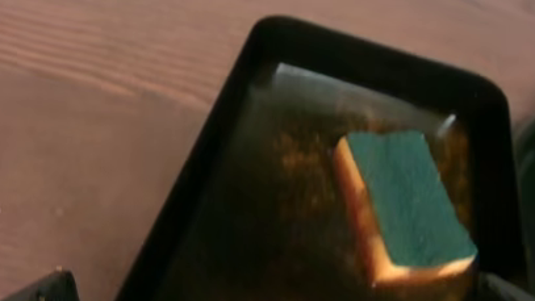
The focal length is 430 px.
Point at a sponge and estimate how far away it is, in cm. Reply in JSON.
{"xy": [417, 247], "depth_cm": 22.5}
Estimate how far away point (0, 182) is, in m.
0.24
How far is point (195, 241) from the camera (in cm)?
23.6
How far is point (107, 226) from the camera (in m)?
0.24
